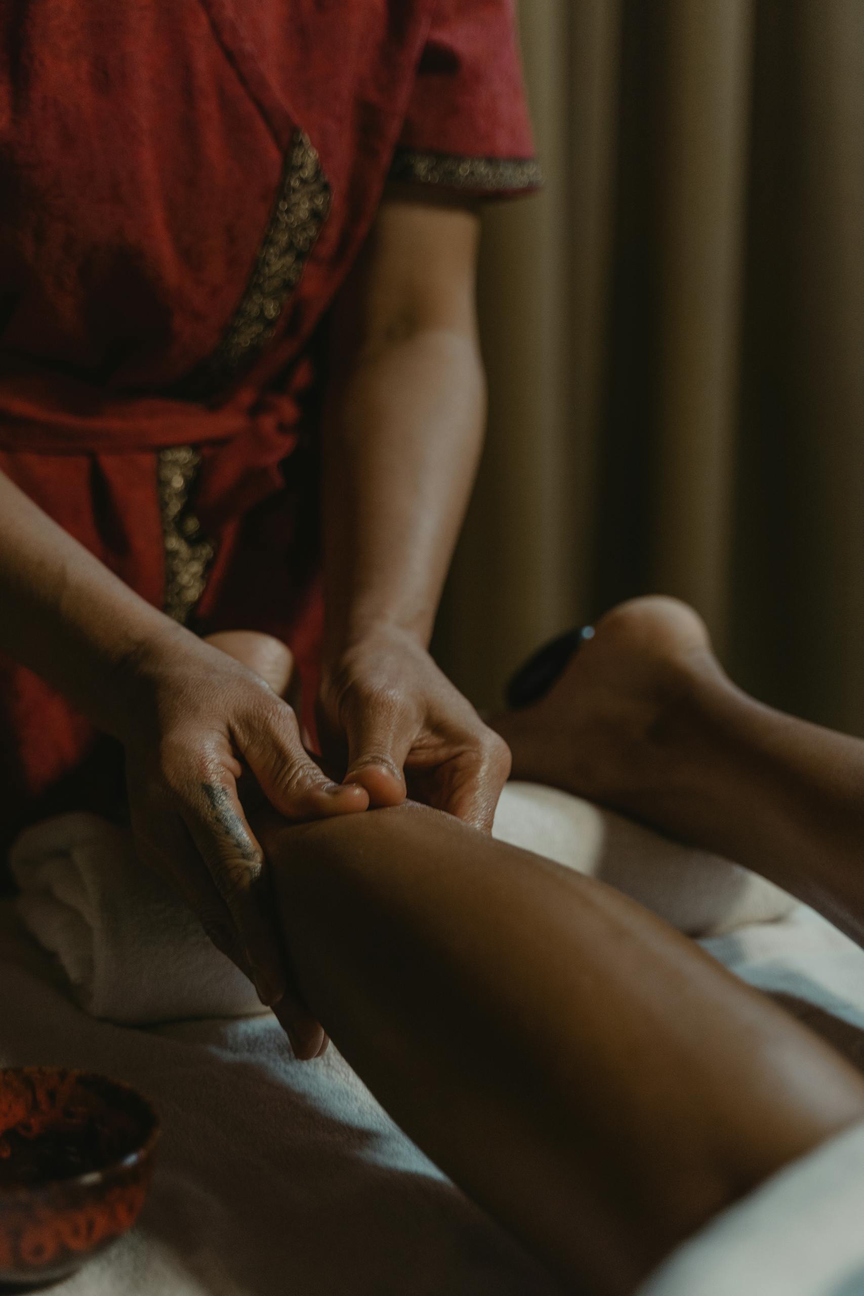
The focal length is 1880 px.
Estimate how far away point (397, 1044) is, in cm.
83.6
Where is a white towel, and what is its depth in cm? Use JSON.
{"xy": [191, 977], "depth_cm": 101.6}
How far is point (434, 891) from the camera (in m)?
0.858
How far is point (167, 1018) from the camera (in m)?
1.028
